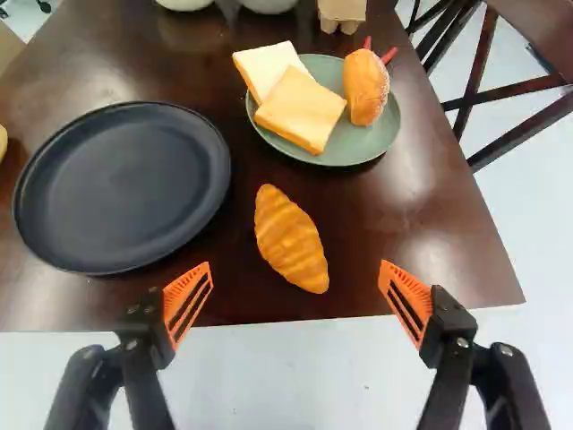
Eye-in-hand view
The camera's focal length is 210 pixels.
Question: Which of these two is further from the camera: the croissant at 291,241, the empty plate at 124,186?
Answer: the empty plate

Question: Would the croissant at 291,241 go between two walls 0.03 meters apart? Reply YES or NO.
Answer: NO

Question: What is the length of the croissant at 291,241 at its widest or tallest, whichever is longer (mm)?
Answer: 119 millimeters

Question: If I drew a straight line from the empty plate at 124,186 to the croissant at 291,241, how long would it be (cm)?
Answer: 22.8 centimeters

